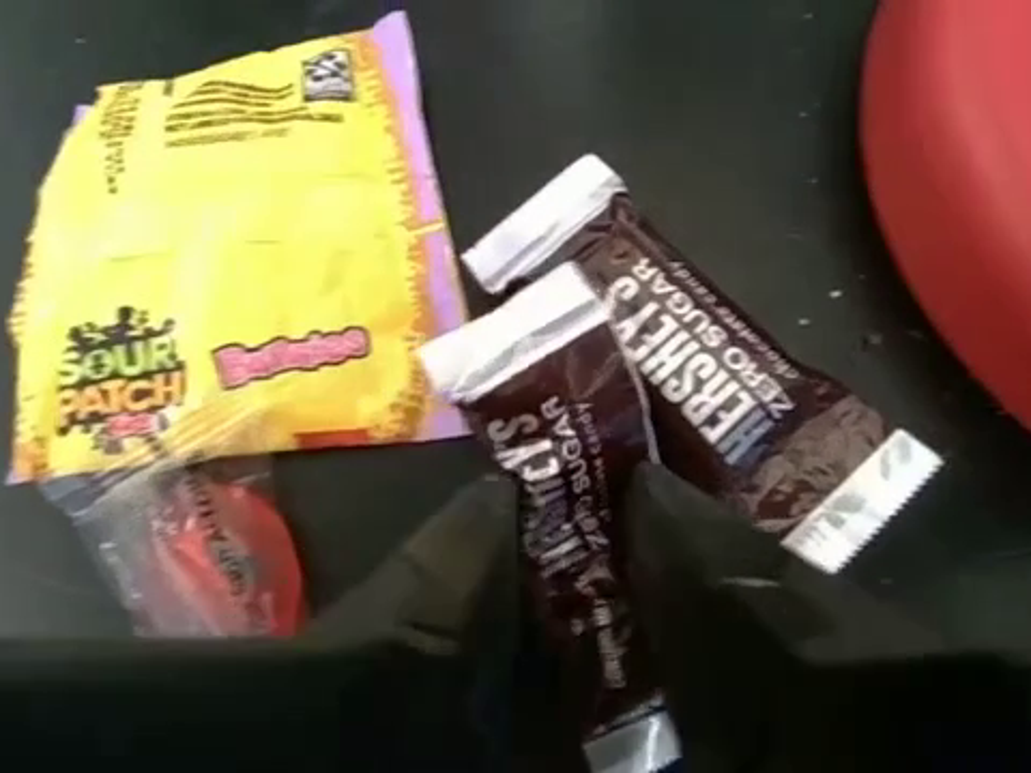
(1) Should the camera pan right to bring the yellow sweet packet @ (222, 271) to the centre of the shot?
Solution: no
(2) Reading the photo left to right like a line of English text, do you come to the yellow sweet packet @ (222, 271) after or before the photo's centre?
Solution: before
